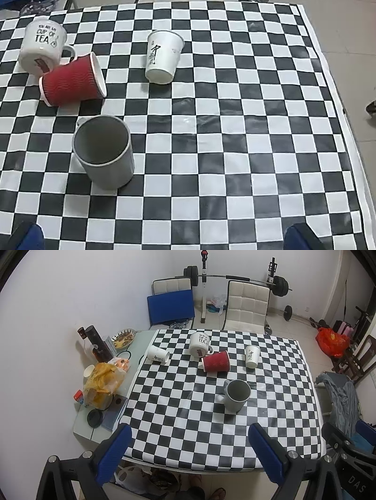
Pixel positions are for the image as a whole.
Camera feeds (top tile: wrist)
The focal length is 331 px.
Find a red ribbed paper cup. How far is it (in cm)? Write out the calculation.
Position in the image: (74, 87)
Edges: (67, 62), (76, 103)
Size in the image = sqrt((76 - 67)^2 + (103 - 62)^2) = 42 px
Physical size ≈ 7.7 cm
Distance = focal length * physical size / size in the image = 331 * 7.7 / 42 = 60.7 cm
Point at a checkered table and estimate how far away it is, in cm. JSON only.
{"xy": [220, 201], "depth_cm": 52.2}
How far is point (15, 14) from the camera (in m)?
1.278
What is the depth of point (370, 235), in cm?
47.1
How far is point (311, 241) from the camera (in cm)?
9.8
